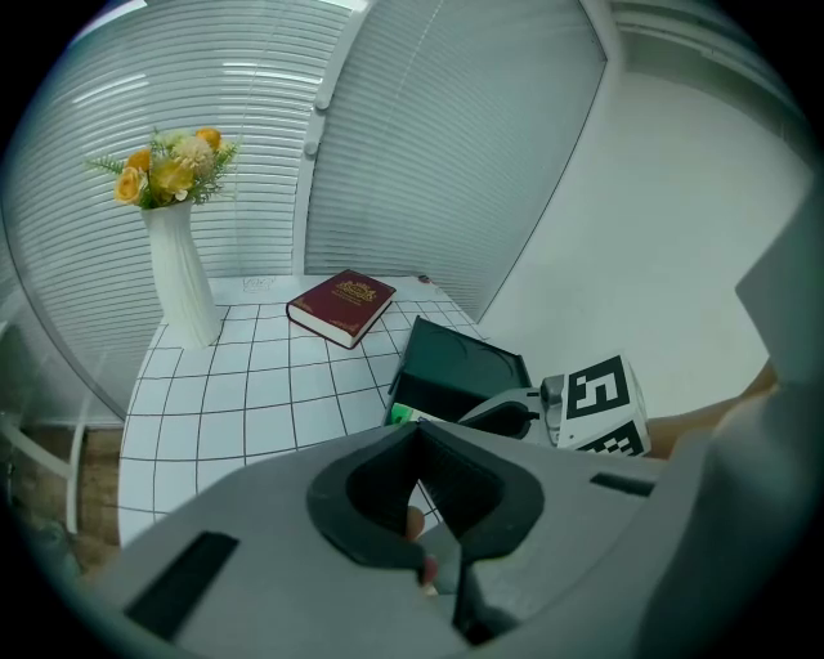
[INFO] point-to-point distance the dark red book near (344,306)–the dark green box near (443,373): 237 mm
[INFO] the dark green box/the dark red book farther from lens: the dark red book
